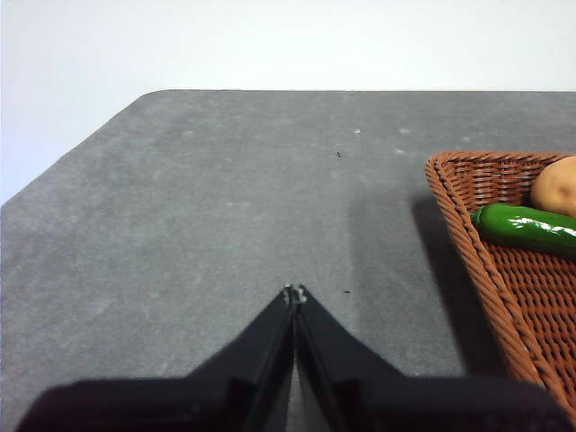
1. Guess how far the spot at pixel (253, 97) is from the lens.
28.0 in
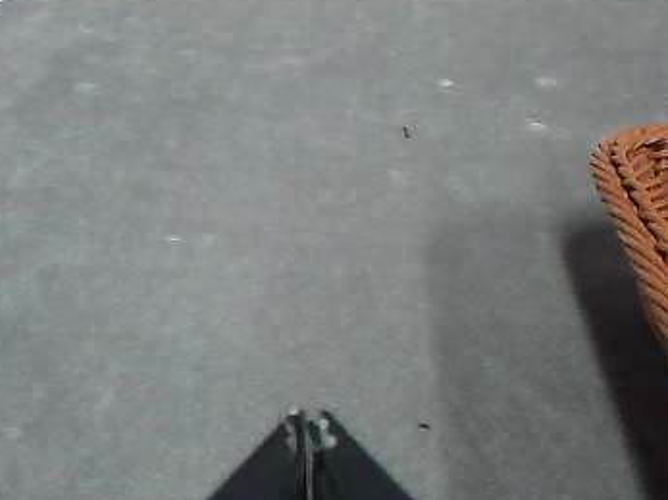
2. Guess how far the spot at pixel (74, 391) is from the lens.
12.5 in
